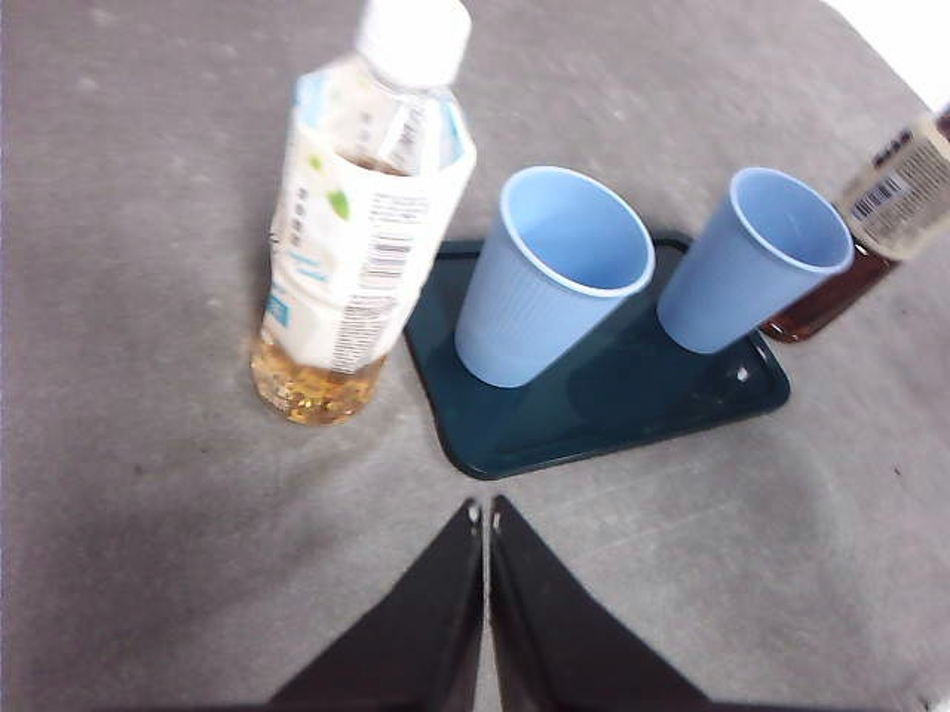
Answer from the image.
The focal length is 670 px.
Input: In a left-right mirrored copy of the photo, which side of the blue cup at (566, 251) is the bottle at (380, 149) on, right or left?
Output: right
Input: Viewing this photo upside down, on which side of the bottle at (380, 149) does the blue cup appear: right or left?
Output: left
